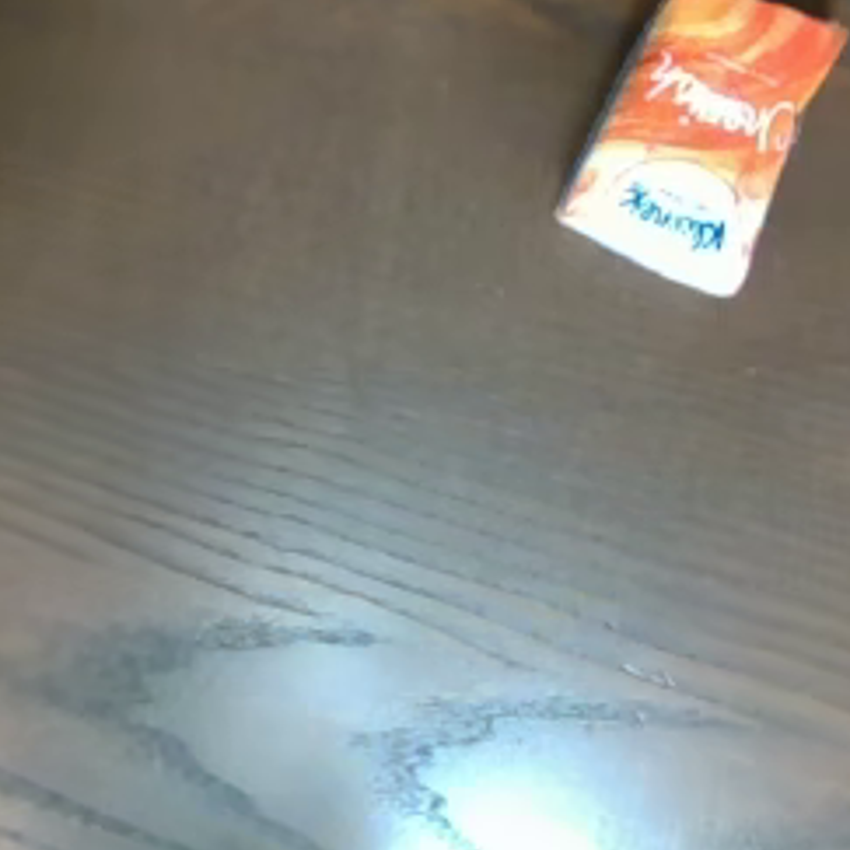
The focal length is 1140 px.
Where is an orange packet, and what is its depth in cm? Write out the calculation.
Position in the image: (673, 187)
Endpoints: (615, 93), (782, 164)
Span in pixels = √((782 - 615)² + (164 - 93)²) = 181 px
Actual span ≈ 4.6 cm
Depth = focal length · actual span / span in pixels = 1140 · 4.6 / 181 = 29.0 cm
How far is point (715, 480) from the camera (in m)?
0.321
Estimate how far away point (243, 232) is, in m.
0.333
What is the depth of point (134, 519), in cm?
33.8
